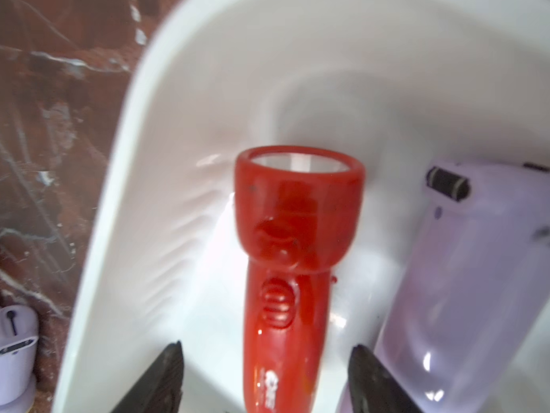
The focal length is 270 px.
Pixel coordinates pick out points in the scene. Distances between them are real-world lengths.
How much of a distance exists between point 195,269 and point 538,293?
144 mm

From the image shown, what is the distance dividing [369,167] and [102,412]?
0.191 meters

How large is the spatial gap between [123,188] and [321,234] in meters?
0.059

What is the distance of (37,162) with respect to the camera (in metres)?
0.178

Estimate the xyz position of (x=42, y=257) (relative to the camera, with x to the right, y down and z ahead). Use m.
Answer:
(-0.187, 0.038, 0.208)

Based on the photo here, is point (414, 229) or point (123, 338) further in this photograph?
point (123, 338)

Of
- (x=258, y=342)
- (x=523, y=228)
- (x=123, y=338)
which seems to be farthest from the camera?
(x=123, y=338)

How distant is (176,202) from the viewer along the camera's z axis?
0.104 metres

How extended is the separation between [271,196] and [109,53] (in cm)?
12.5

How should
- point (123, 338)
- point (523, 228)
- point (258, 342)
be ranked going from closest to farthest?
1. point (523, 228)
2. point (258, 342)
3. point (123, 338)

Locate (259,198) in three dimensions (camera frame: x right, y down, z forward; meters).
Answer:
(-0.005, -0.002, 0.082)

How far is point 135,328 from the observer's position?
0.147 meters

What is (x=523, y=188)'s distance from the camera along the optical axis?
73 mm

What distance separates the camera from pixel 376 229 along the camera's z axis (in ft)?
0.385

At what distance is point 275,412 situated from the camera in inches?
4.52

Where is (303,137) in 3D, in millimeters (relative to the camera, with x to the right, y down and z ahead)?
(12, -27, 115)

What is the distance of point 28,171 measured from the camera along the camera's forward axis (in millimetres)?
184

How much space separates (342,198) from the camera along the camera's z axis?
0.272 ft

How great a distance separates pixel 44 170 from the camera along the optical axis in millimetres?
178

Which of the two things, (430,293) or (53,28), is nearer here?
(430,293)

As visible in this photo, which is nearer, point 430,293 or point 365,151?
point 430,293

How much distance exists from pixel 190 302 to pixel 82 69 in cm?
14.0

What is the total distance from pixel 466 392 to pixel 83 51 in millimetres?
218
